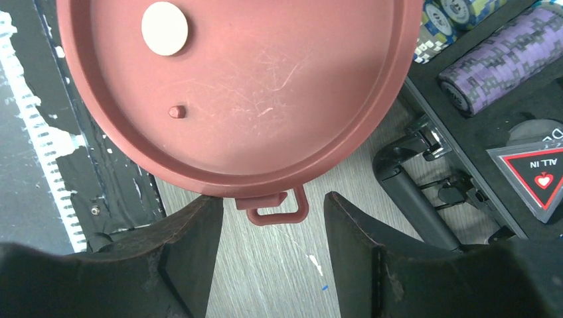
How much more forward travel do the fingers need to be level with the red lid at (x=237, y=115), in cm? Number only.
1.4

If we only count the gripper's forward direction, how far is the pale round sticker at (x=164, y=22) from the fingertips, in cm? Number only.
3.8

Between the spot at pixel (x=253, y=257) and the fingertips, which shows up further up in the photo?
The fingertips.

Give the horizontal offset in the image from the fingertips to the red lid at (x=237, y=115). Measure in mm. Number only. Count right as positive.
-15

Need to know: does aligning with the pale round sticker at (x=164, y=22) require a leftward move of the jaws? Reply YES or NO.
YES.

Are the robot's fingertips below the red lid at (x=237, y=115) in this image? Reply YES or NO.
YES.

